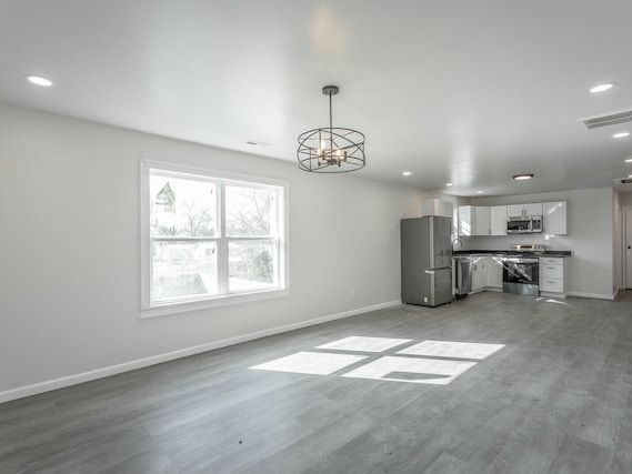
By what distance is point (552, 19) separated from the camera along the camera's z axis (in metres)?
1.77

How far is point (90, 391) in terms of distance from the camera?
3099 mm

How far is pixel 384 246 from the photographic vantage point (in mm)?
6708

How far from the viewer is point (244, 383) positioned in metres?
3.21

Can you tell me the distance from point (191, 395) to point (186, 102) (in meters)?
2.53

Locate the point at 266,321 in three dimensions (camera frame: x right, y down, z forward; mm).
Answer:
(-694, 1174, 4740)

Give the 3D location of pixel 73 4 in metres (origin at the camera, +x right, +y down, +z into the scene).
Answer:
(-1.19, -1.14, 1.68)

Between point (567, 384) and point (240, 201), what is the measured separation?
4111mm

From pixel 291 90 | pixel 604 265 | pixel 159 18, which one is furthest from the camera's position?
pixel 604 265

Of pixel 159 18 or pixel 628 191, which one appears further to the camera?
pixel 628 191

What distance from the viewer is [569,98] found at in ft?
8.95

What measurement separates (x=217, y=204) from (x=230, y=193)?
10.3 inches

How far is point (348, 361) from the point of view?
378cm

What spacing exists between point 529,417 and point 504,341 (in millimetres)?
2068

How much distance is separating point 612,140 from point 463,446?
149 inches

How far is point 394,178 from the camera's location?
6375 mm

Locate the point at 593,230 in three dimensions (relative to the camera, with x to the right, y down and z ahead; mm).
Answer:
(6129, -146, 7465)

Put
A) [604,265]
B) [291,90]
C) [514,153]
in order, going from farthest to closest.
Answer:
[604,265], [514,153], [291,90]

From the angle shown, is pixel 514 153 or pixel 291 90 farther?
pixel 514 153

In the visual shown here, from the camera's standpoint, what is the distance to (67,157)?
10.6 ft

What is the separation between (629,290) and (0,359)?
470 inches

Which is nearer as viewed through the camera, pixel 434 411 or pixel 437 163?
pixel 434 411

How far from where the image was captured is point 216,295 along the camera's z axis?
4.29 m
